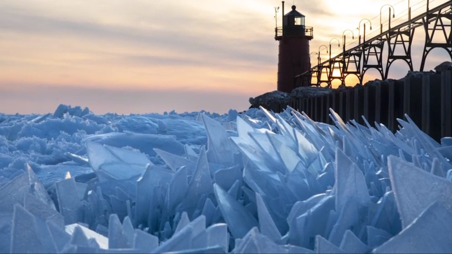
Question: Nearer to camera: pixel (130, 182), or pixel (401, 186)?
Answer: Pixel (401, 186).

Question: Please estimate how far the triangular ice shard at (198, 183) lies from the ice shard at (349, 182). No need to be exact. Don't use digits.
Answer: Three feet.

Question: What's the range from the camera to the triangular ice shard at (198, 183)? No need to be exact. Don't use digits.
Answer: Thirteen feet.

